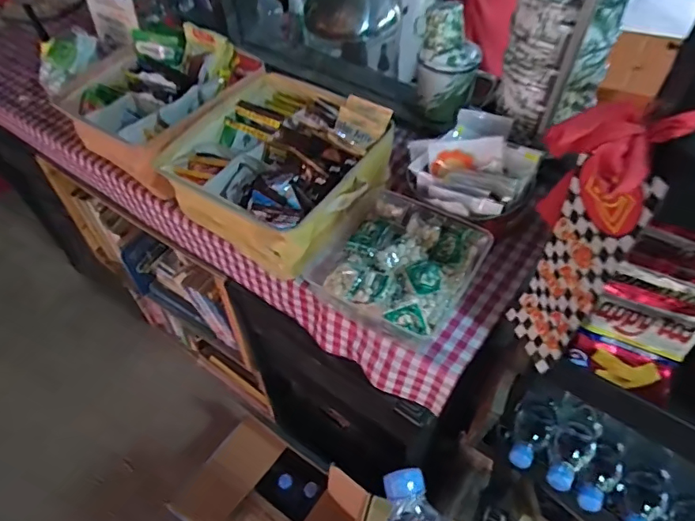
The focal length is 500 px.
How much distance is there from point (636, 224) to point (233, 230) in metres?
0.600

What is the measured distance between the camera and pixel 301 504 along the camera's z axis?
3.671 ft

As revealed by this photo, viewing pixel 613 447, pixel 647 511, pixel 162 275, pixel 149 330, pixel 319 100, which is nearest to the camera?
pixel 647 511

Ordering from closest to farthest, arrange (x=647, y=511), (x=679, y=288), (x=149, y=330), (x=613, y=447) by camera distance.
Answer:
(x=679, y=288), (x=647, y=511), (x=613, y=447), (x=149, y=330)

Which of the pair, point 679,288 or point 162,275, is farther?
point 162,275

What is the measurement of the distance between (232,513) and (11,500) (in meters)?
0.980

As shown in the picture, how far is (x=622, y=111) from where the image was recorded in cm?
39.1

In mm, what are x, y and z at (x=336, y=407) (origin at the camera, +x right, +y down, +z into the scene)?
(-25, 330, 1108)

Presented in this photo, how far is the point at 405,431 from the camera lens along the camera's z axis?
885mm

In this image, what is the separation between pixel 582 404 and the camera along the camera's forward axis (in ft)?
2.601

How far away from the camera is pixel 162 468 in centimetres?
150.2

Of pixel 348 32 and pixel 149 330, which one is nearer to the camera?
pixel 348 32

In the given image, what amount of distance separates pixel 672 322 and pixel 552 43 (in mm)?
393

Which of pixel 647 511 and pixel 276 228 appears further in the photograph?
pixel 647 511

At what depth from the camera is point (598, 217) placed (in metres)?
0.466

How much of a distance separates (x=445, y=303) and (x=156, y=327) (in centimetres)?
143.5

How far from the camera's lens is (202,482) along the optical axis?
45.21 inches

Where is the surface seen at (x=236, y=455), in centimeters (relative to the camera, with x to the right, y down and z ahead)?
(-26.5, 46.5, 117.4)

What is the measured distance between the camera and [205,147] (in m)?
0.849

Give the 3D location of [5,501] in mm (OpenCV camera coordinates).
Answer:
(-1078, 760, 1547)

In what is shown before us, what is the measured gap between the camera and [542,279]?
58.4 cm

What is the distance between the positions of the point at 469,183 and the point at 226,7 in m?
0.733

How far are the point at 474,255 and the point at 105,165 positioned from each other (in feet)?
2.322
